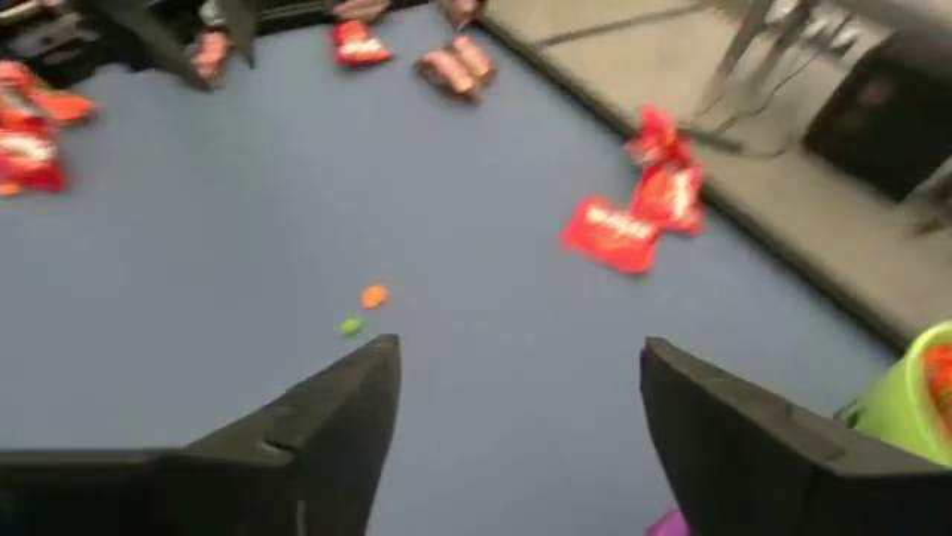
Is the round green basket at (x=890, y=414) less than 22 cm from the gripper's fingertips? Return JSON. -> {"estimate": false}
